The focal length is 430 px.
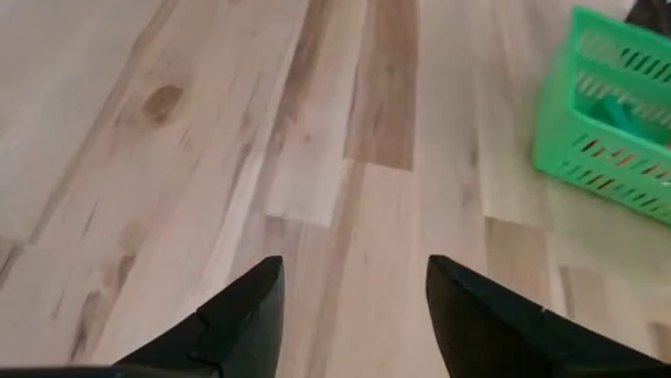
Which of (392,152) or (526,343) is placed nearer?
(526,343)

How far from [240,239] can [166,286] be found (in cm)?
4.1

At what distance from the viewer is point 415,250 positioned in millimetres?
227

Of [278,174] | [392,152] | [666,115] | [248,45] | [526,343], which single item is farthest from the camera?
[666,115]

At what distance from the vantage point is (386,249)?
8.81 inches

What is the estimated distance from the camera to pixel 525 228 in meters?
0.250

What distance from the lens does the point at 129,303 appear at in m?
0.183

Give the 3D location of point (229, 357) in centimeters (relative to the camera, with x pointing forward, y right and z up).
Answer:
(6.1, -1.5, -2.5)

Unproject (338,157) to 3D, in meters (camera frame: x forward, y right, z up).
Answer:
(0.251, 0.002, 0.018)

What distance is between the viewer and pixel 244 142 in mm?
243

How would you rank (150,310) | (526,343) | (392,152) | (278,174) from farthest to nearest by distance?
1. (392,152)
2. (278,174)
3. (150,310)
4. (526,343)

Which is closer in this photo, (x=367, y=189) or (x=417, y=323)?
(x=417, y=323)

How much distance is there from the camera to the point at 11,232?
0.188 metres

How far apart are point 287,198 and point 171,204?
0.194 ft

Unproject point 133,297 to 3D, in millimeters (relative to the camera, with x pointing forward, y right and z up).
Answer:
(185, -90, -48)

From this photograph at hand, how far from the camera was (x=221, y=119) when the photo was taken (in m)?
0.249

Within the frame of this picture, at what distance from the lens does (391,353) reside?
0.638 ft

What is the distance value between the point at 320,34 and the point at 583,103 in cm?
20.0

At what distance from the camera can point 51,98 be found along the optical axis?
0.233 m

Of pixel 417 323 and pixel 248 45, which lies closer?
pixel 417 323

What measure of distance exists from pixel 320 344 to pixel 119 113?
16.7cm

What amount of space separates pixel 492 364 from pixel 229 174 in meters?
0.181

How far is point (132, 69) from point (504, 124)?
244mm
